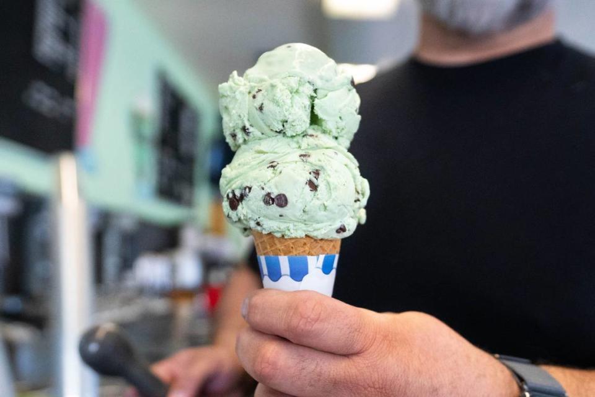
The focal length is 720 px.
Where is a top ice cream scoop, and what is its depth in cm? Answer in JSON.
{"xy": [289, 98], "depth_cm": 37.3}
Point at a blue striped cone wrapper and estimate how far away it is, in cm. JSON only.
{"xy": [297, 263], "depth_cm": 37.9}
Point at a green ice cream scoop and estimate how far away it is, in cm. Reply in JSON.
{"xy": [295, 188], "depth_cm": 36.7}
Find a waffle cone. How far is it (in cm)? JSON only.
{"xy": [294, 245], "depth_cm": 38.1}
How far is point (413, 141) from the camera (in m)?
0.553
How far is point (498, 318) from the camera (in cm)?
51.4
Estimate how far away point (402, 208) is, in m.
0.544
